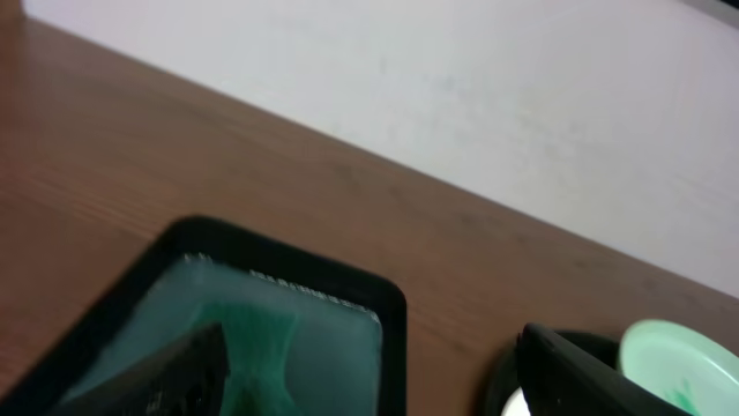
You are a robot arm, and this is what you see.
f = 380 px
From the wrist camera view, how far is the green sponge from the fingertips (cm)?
Approx. 16.8 cm.
